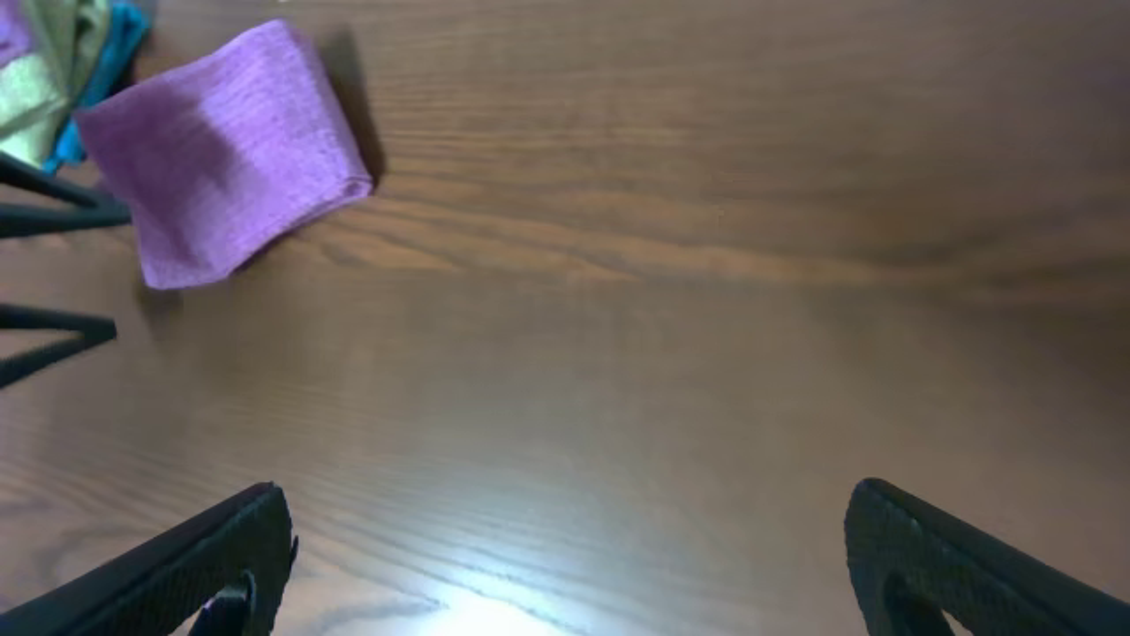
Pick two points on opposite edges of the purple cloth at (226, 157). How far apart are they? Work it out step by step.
Real span ~ 12.4 cm
Edges: (183, 67), (267, 243)
Span in pixels = sqrt((267 - 183)**2 + (243 - 67)**2) = 195 px
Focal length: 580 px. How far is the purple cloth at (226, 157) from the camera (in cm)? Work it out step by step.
Depth = focal length * real span / span in pixels = 580 * 12.4 / 195 = 36.9 cm
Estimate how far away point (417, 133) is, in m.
0.369
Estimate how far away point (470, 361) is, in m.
0.322
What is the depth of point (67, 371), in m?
0.416
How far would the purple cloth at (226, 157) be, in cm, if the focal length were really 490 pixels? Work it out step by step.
Depth = focal length * real span / span in pixels = 490 * 12.4 / 195 = 31.2 cm
